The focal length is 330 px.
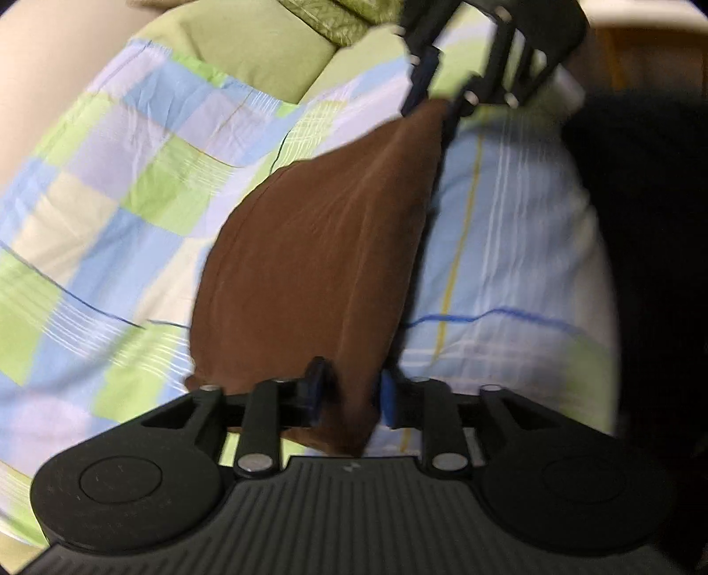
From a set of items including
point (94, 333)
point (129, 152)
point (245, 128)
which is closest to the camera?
point (94, 333)

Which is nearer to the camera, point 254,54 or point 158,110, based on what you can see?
point 158,110

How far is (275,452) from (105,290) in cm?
48.7

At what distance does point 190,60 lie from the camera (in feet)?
1.63

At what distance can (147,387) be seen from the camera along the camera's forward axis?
1.169 feet

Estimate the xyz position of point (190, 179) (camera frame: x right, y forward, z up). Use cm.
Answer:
(-28.8, 50.5, 18.9)

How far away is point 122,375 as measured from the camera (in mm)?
369

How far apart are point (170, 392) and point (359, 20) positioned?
3.395 feet

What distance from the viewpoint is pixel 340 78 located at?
614 mm

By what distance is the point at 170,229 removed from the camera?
0.47 meters

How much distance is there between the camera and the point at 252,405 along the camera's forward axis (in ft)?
0.27

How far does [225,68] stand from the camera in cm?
55.9

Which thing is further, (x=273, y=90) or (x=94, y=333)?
(x=273, y=90)

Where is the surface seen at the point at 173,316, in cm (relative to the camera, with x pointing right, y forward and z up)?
(-23.8, 38.7, -3.8)

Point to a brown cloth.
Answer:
(318, 248)

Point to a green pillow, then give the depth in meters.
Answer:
(260, 49), 0.621 meters

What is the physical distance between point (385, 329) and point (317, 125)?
34.0cm

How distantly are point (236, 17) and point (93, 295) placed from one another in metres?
0.72

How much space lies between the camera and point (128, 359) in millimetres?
378

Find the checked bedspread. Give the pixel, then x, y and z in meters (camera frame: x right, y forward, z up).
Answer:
(132, 186), at (-0.369, 0.440, 0.168)
